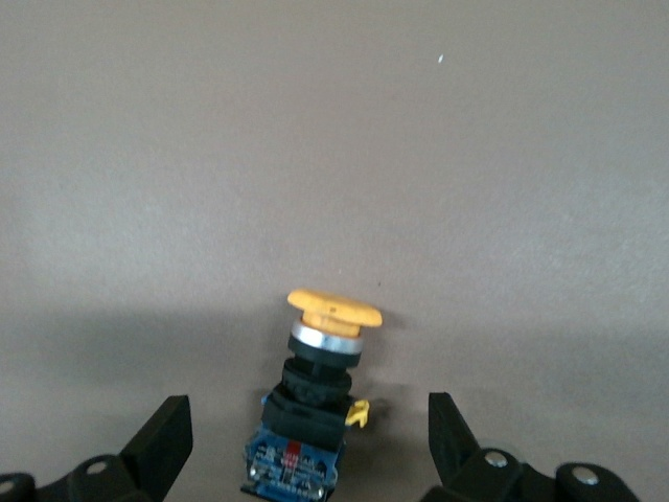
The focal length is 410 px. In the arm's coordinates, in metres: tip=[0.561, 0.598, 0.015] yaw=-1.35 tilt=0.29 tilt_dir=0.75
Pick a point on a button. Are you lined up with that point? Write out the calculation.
Button: at (320, 377)
Spot straight below the gripper: (310, 399)
Gap right in the image ≈ 0.006 m
Gap up in the image ≈ 0.011 m
Image right, in the arm's axes = (cos(yaw), sin(yaw)) = (cos(-1.35), sin(-1.35)) = (0.219, -0.976)
Image up, in the arm's axes = (-sin(yaw), cos(yaw)) = (0.976, 0.219)
Move = gap right * image right + gap up * image up = 0.006 * (0.219, -0.976) + 0.011 * (0.976, 0.219) = (0.012, -0.003) m
New position = tip + move = (0.561, 0.598) + (0.012, -0.003) = (0.573, 0.595) m
Distance to move = sqrt(0.012^2 + (-0.003)^2) = 0.012 m
Lined up (within 0.02 m)? 0.012 < 0.02, so yes
